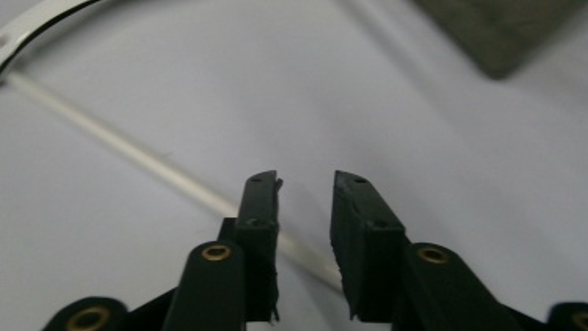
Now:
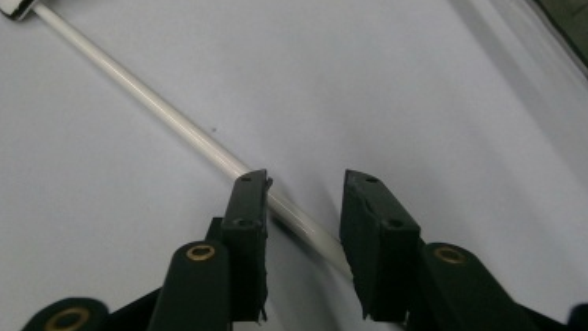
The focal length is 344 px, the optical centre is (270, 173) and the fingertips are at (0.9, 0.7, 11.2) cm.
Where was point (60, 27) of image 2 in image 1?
[29, 88]
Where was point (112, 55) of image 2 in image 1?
[77, 105]
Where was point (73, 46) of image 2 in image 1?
[41, 102]
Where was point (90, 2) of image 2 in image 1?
[55, 63]
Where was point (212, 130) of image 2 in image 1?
[169, 153]
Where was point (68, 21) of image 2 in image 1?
[37, 81]
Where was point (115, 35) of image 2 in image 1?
[78, 88]
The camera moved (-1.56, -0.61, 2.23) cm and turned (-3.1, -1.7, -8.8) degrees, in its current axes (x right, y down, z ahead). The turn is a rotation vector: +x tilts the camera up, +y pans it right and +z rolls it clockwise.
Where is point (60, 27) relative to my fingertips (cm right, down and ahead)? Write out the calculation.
Match in image 1: (29, 88)
Lens distortion: small
Without the rotation = (29, 88) rotated by (3.1, 1.7, 8.8) degrees = (57, 35)
Parallax in y = 35 − 27 = 8 px, too small to triangulate
Estimated depth ≈ 12.8 cm
Right of the camera = (x − centre x) × depth ÷ focal length = (60 − 270) × 12.8 ÷ 344 = -7.8 cm
Down from the camera = (y − centre y) × depth ÷ focal length = (27 − 173) × 12.8 ÷ 344 = -5.4 cm
From the fingertips = (right, down, depth) − fingertips = (-7.8, -5.4, 12.8) − (0.9, 0.7, 11.2) = (-8.7, -6.1, 1.6) cm
Between the fingers? no
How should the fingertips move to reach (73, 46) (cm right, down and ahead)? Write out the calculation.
Match in image 1: (41, 102)
Lens distortion: small
Without the rotation = (41, 102) rotated by (3.1, 1.7, 8.8) degrees = (67, 50)
Parallax in x = 67 − 73 = -6 px, too small to triangulate
Estimated depth ≈ 12.6 cm
Right of the camera = (x − centre x) × depth ÷ focal length = (73 − 270) × 12.6 ÷ 344 = -7.2 cm
Down from the camera = (y − centre y) × depth ÷ focal length = (46 − 173) × 12.6 ÷ 344 = -4.7 cm
From the fingertips = (right, down, depth) − fingertips = (-7.2, -4.7, 12.6) − (0.9, 0.7, 11.2) = (-8.1, -5.4, 1.4) cm
Between the fingers? no
